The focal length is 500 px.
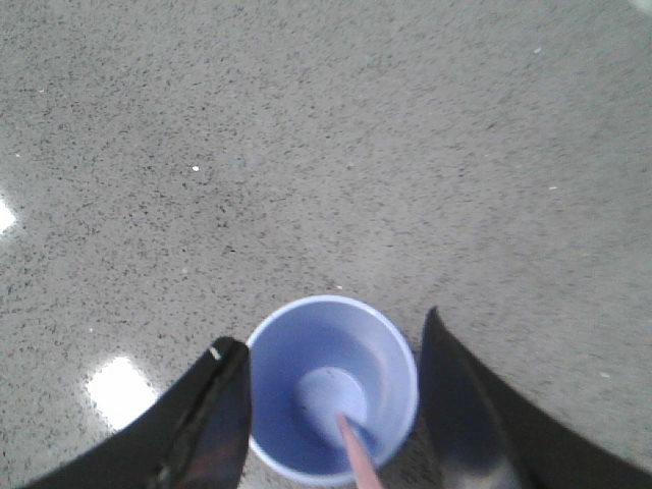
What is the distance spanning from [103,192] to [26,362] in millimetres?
127

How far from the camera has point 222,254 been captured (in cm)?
35.4

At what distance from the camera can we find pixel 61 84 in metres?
0.42

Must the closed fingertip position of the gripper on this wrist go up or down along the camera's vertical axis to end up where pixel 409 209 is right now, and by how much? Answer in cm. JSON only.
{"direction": "up", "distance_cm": 4.9}

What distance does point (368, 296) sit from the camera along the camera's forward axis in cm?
34.0

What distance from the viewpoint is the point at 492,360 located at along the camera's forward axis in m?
0.32

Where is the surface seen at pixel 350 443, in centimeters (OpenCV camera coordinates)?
(1.2, 9.0, 21.5)

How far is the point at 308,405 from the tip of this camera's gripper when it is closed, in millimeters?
208

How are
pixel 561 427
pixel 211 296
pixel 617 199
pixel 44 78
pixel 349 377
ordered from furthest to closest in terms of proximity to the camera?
pixel 44 78
pixel 617 199
pixel 211 296
pixel 349 377
pixel 561 427

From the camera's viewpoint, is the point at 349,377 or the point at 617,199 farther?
the point at 617,199

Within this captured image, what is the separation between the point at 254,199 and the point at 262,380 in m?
0.16

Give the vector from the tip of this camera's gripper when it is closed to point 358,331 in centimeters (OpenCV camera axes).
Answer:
(1.5, 1.8, 13.6)

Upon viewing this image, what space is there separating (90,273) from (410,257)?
0.22 metres

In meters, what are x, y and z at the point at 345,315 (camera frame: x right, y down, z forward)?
(0.011, 0.040, 0.240)

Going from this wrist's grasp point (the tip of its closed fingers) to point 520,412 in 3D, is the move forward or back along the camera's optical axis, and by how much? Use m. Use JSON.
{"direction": "back", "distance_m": 0.038}

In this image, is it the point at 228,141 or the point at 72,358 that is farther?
the point at 228,141

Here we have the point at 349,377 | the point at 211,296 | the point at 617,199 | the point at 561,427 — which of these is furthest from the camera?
the point at 617,199

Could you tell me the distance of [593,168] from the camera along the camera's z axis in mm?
379

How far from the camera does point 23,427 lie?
308 millimetres

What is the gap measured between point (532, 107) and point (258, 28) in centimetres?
24.1

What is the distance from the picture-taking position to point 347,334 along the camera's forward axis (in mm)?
264

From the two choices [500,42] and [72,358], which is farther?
[500,42]

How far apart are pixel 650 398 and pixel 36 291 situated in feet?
1.32

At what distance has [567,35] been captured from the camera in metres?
0.43

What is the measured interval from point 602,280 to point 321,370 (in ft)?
0.66

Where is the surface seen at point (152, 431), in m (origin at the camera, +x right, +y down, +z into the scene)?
(-0.026, 0.030, 0.076)

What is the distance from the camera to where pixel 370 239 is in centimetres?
35.8
